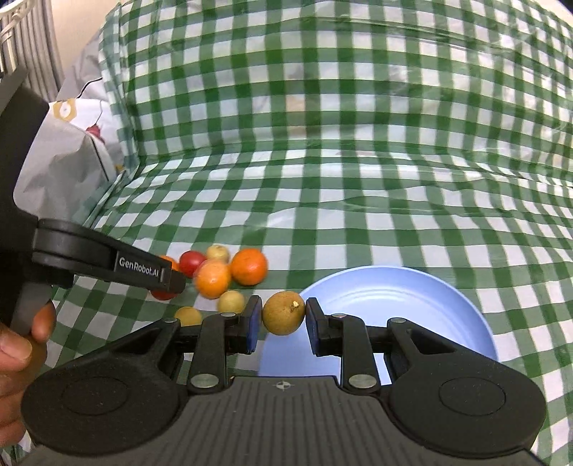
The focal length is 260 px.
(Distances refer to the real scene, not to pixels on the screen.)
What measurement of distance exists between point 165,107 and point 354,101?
35.3 cm

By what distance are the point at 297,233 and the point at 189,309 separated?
150 millimetres

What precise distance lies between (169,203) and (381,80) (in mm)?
404

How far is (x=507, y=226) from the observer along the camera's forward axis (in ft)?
0.911

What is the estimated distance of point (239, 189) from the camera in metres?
0.396

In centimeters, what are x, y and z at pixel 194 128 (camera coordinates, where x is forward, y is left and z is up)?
(46.4, 16.9, 21.1)

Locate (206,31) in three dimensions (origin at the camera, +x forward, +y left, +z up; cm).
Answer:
(36.3, 14.0, 37.8)

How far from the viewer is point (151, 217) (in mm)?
357

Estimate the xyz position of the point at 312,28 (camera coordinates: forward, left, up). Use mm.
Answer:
(340, -48, 348)

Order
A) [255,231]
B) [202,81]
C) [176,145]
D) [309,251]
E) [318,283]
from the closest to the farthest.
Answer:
[318,283], [309,251], [255,231], [202,81], [176,145]

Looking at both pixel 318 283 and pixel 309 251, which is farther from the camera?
pixel 309 251

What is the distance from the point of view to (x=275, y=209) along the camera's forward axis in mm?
348

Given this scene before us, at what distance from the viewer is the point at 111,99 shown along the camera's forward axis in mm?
397

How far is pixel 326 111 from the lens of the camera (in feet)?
1.396

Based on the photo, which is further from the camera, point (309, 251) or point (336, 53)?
point (336, 53)

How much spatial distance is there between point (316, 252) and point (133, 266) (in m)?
0.208

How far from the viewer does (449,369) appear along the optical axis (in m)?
0.054

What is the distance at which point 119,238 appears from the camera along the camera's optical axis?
329 mm

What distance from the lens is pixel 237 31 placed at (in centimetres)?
35.9

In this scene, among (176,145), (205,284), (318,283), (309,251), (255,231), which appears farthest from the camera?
(176,145)

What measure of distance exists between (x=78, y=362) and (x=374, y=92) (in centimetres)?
49.2

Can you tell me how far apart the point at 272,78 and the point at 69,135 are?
0.370 meters
